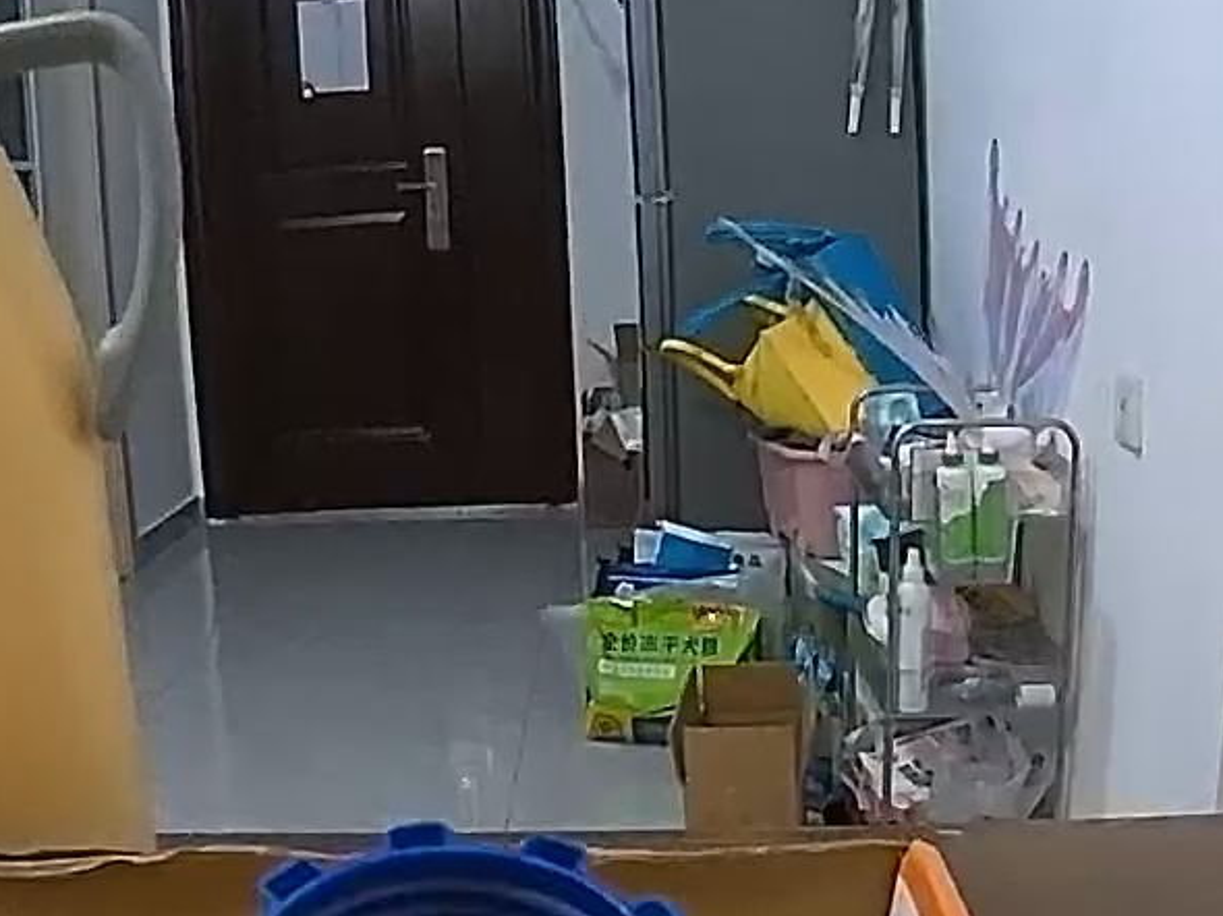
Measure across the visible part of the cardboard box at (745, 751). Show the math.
Actual size ~ 18.2 cm
Endpoints: (672, 751), (805, 751)
Size in pixels = 805 - 672 = 133 px
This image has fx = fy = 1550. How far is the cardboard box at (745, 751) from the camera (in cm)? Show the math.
Distance = focal length * actual size / size in pixels = 1550 * 18.2 / 133 = 212.1 cm
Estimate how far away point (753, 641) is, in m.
2.643
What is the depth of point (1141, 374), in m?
1.626
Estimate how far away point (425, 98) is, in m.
4.378
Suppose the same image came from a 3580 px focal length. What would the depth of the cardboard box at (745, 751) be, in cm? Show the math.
Distance = focal length * actual size / size in pixels = 3580 * 18.2 / 133 = 489.9 cm
